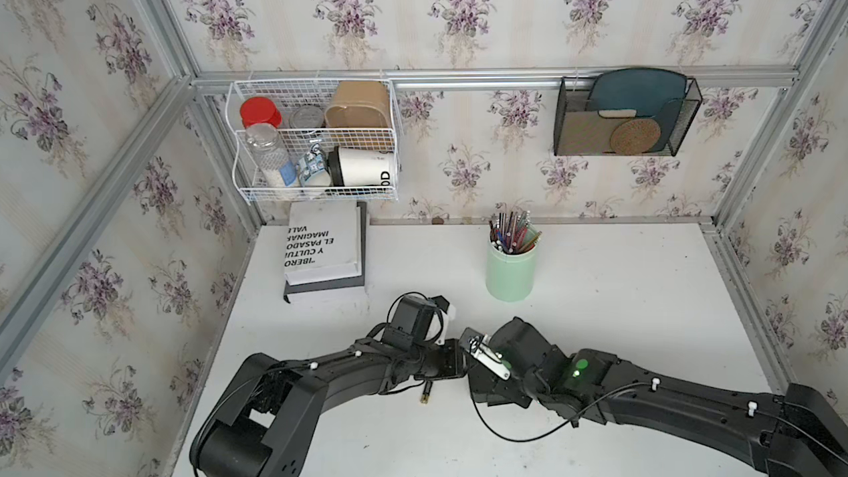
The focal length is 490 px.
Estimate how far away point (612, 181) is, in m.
1.202
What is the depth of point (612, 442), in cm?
88.7
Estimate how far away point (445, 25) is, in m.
0.921
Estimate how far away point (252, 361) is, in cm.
50.9
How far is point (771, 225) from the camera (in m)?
1.084
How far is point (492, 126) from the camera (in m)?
1.087
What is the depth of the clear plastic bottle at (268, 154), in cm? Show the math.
Real span ≈ 11.7 cm
Edge pixels: (262, 122), (275, 185)
Span in the image = √((275 − 262)² + (185 − 122)²) = 64 px
Depth = focal length × real span ÷ span in the image = 490 × 11.7 ÷ 64 = 89.6 cm
